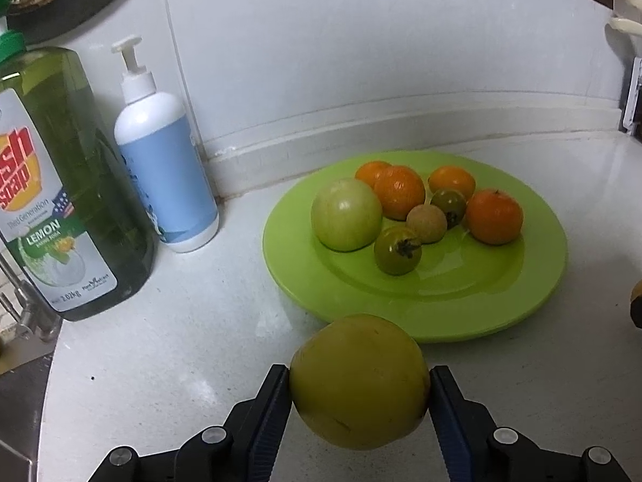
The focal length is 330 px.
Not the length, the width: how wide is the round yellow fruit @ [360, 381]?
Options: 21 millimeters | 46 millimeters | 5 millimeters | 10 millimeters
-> 46 millimeters
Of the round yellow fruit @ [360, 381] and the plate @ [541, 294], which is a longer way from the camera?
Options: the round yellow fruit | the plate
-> the plate
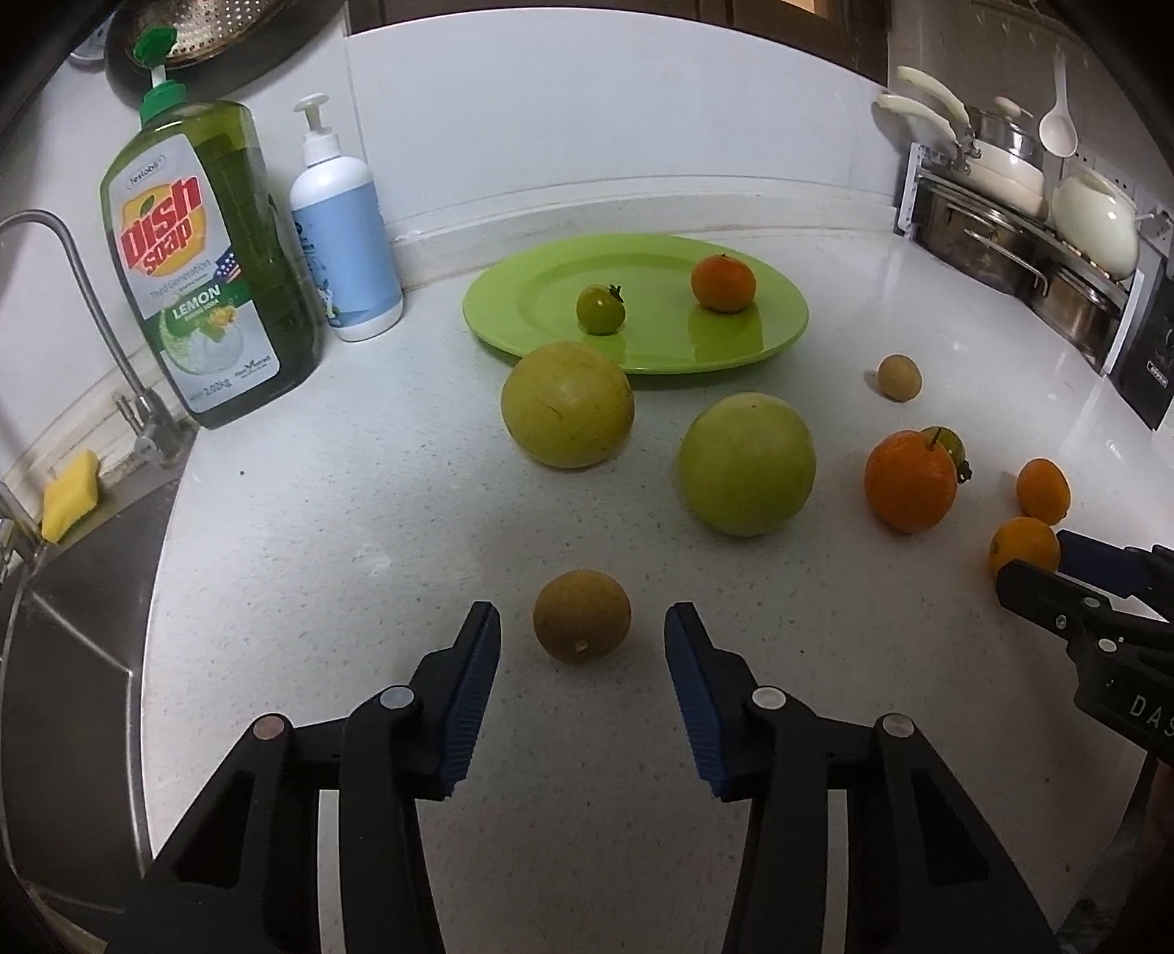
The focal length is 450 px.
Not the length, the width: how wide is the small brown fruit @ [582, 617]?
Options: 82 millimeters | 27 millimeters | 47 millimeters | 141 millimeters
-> 27 millimeters
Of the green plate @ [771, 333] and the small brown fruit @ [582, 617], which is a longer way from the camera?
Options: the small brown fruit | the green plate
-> the green plate
